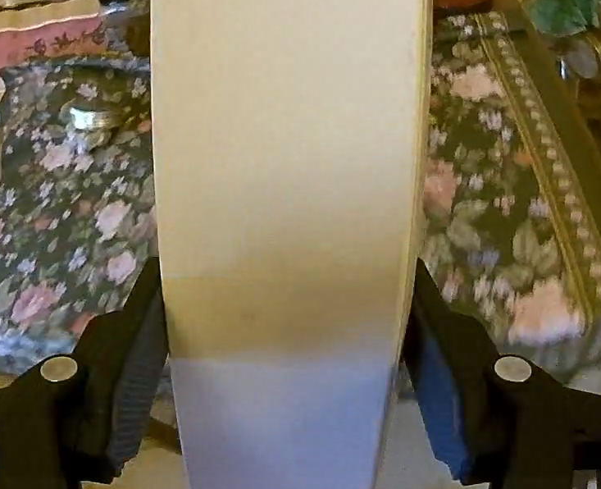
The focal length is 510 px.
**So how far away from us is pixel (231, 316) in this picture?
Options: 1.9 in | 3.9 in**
3.9 in

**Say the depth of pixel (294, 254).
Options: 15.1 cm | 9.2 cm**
9.2 cm

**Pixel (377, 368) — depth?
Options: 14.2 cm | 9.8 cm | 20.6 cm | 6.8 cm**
9.8 cm

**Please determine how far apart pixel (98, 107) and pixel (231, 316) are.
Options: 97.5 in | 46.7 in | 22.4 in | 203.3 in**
22.4 in

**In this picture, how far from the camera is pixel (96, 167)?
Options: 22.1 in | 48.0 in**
22.1 in

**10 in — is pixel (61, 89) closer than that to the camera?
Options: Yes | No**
No

